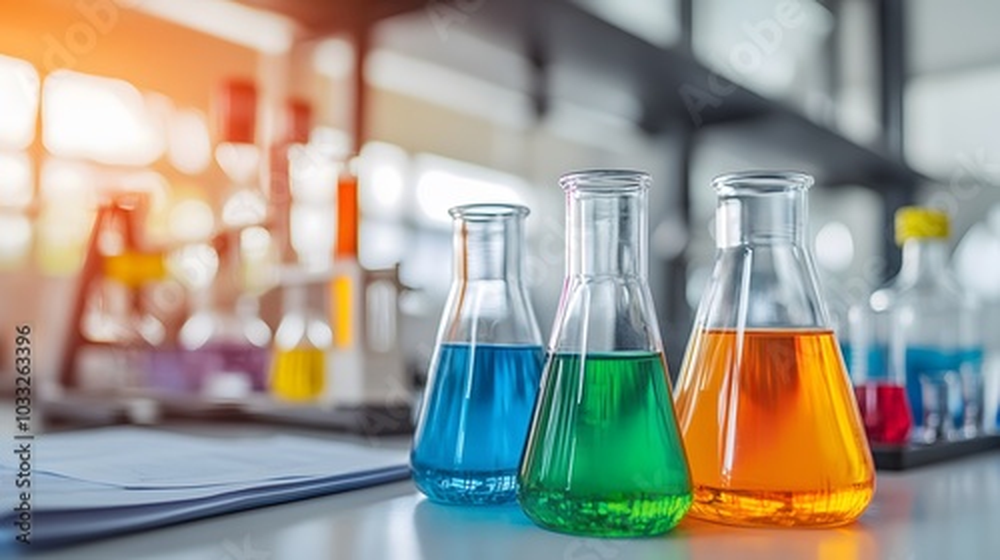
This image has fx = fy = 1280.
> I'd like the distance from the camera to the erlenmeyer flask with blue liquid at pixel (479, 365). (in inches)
About 22.5 in
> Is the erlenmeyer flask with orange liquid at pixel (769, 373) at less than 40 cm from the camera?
No
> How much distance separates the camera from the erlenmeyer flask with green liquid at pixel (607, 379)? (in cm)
About 51.0 cm
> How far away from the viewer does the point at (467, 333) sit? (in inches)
About 22.8 in
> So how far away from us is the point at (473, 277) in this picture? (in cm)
About 58.9 cm
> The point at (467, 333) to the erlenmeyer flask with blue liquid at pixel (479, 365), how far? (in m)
About 0.017 m
